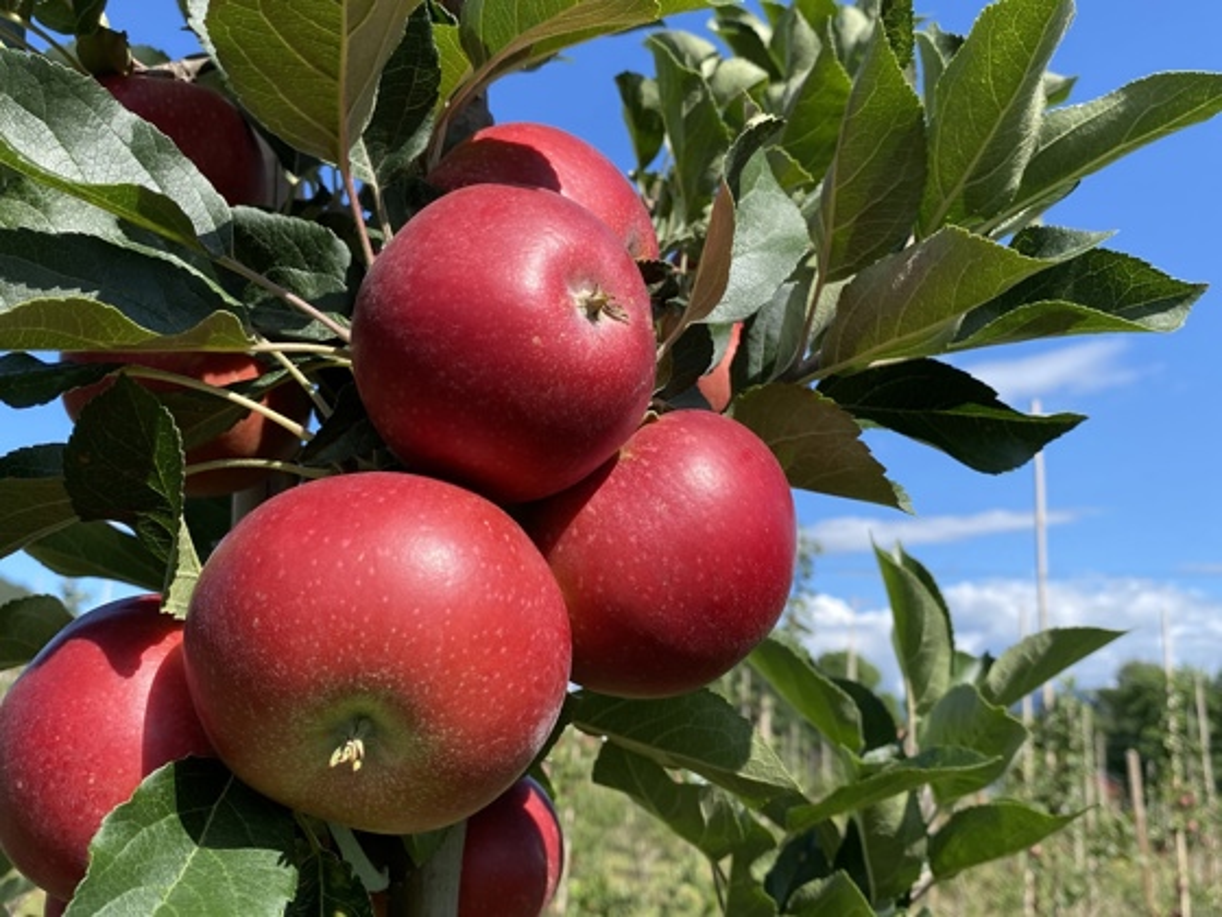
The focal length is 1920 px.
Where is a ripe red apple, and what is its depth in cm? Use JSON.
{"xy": [376, 651], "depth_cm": 38.2}
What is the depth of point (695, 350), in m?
0.467
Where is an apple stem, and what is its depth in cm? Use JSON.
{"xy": [219, 394], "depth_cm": 43.9}
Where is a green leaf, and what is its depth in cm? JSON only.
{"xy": [924, 298], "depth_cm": 45.9}
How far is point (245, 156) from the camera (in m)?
0.506
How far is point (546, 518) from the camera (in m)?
0.428
